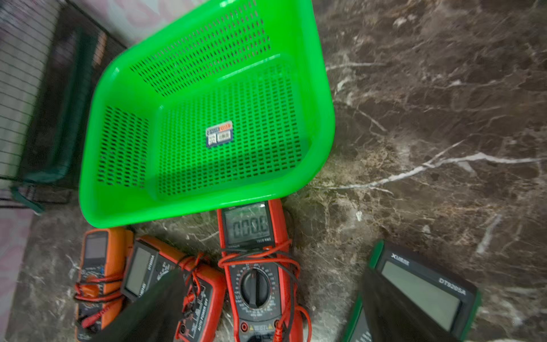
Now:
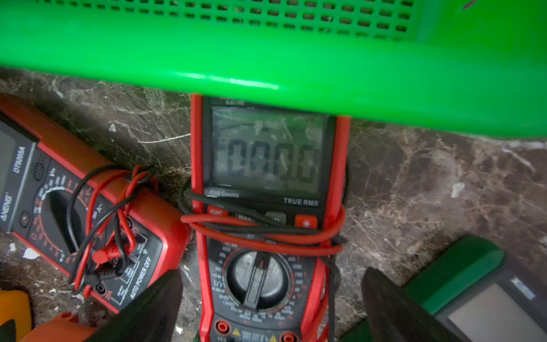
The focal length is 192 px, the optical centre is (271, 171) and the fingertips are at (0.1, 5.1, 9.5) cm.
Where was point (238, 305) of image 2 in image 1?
[248, 307]
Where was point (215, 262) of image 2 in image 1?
[235, 284]
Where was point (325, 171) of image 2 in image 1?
[270, 223]
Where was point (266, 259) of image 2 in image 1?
[254, 272]
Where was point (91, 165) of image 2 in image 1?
[179, 256]
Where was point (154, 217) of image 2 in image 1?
[208, 274]
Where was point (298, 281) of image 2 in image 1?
[273, 282]
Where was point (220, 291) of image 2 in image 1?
[239, 302]
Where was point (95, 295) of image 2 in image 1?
[180, 335]
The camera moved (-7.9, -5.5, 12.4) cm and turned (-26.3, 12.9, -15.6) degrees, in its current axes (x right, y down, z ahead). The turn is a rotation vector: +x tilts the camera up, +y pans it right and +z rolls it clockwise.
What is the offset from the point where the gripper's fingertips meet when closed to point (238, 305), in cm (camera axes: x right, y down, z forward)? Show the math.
Match in image 1: (248, 307)
Lens distortion: small
Without the rotation = (248, 307) rotated by (26.3, -12.9, 15.6) degrees = (189, 192)
Parallax in y = 192 - 305 = -113 px
Pixels from centre = 192 - 171 = 21 px
Depth = (focal length * move down - pixels from centre * move ahead) / parallax = (192 * (-5.5) - 21 * 12.4) / (-113) = (-1056 - 260.4) / (-113) = -1316.4 / (-113) = 11.6 cm
Right of the camera ~ -2.0 cm
Down from the camera ~ 7.5 cm
From the fingertips = (right, down, depth) - fingertips = (-2.0, 7.5, 11.6) - (0.1, 5.1, 9.5) = (-2.1, 2.4, 2.1) cm
Is that point where the fingertips would close? no
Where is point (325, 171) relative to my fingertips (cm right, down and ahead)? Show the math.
Match in image 1: (270, 223)
Lens distortion: small
Without the rotation = (270, 223) rotated by (26.3, -12.9, 15.6) degrees = (224, 126)
Parallax in x = 224 - 325 = -101 px
Pixels from centre = 224 - 271 = -47 px
Depth = (focal length * move right - pixels from centre * move ahead) / parallax = (192 * (-7.9) - (-47) * 12.4) / (-101) = (-1516.8 - (-582.8)) / (-101) = -934 / (-101) = 9.2 cm
Right of the camera = (x - centre x) * depth / focal length = (325 - 271) * 9.2 / 192 = 2.6 cm
Down from the camera = (y - centre y) * depth / focal length = (171 - 171) * 9.2 / 192 = 0.0 cm
From the fingertips = (right, down, depth) - fingertips = (2.6, 0.0, 9.2) - (0.1, 5.1, 9.5) = (2.5, -5.1, -0.3) cm
Is that point where the fingertips would close? no
